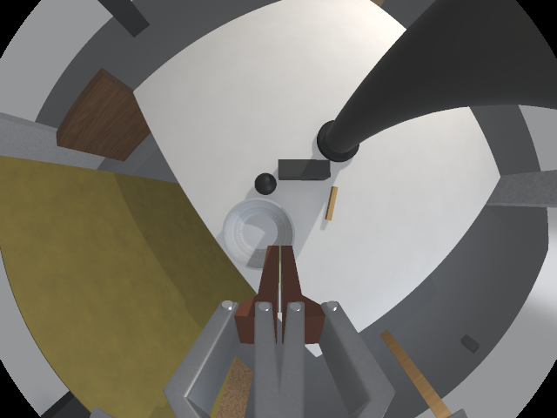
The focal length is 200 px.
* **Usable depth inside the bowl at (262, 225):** 3.7 centimeters
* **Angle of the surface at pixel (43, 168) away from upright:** 0 degrees
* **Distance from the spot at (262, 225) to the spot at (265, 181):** 9.3 centimeters
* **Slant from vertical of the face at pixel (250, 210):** 42 degrees
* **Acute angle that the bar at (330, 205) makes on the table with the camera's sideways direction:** 78 degrees
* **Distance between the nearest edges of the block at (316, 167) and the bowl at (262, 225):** 4.3 centimeters
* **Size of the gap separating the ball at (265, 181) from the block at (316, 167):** 0.6 centimeters
